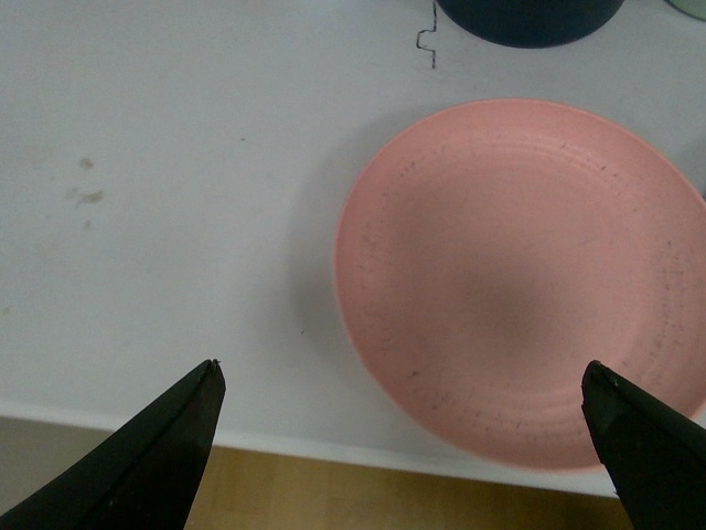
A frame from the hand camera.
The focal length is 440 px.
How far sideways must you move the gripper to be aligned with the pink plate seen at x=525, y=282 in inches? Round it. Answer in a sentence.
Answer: My estimate is 4 in to the right.
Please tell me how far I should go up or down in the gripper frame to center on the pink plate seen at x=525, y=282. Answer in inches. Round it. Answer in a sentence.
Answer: Move 3 in down.
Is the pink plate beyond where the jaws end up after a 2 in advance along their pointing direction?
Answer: yes
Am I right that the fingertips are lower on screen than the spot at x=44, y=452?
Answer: No.
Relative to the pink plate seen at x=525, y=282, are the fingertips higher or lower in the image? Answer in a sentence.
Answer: In the image, the fingertips appear lower than the pink plate seen at x=525, y=282.
